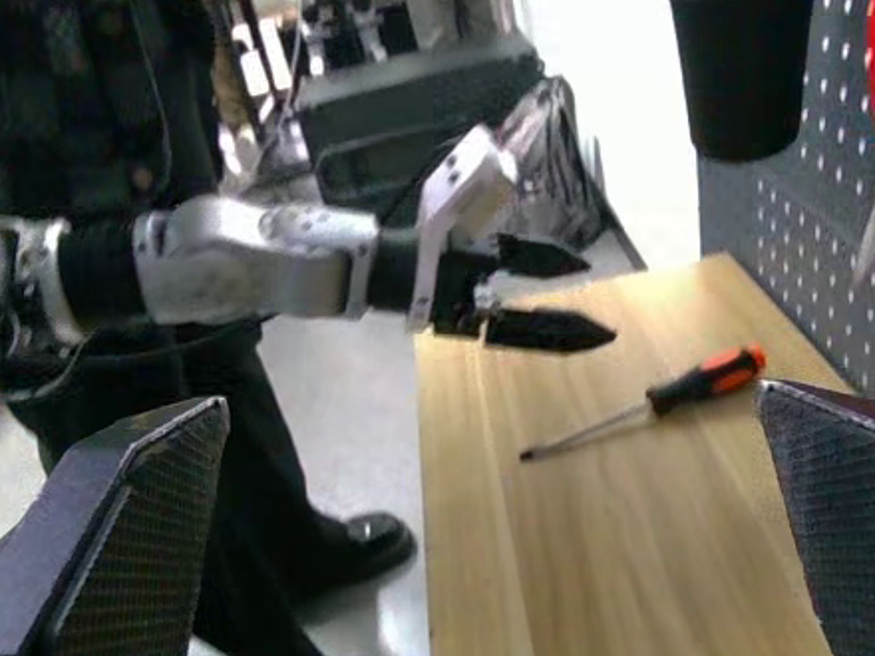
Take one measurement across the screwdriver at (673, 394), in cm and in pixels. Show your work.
Physical size: about 18.2 cm
Edges: (521, 460), (764, 356)
Size in pixels = sqrt((764 - 521)^2 + (460 - 356)^2) = 264 px
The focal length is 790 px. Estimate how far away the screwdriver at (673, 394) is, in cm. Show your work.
Depth = focal length * physical size / size in pixels = 790 * 18.2 / 264 = 54.5 cm
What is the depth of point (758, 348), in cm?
54.2
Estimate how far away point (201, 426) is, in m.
0.09
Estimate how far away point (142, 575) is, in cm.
7.3
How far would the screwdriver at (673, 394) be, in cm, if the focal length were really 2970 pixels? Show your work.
Depth = focal length * physical size / size in pixels = 2970 * 18.2 / 264 = 204.8 cm
